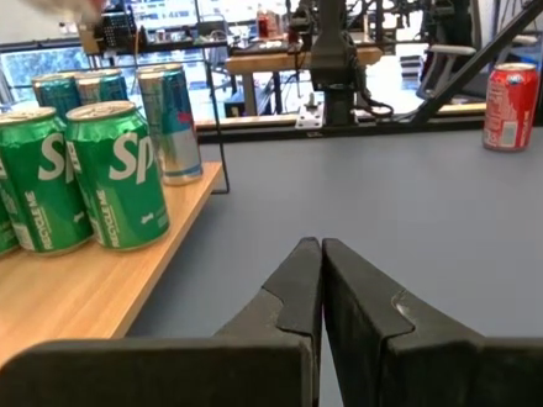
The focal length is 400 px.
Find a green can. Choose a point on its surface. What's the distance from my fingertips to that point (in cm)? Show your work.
Where the fingertips would meet: at (319, 259), depth ≈ 11.0 cm
Green can: at (110, 146), depth ≈ 30.9 cm
Forward = object depth - fingertip depth = 30.9 - 11.0 = 19.9 cm
Right of the fingertips ≈ -14.4 cm
Down from the fingertips ≈ -5.3 cm
Straight-line distance = √(forward² + right² + down²) = √(19.9² + (-14.4)² + (-5.3)²) = 25.1 cm
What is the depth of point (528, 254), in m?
0.38
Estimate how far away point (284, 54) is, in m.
2.10
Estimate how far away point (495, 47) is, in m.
0.69
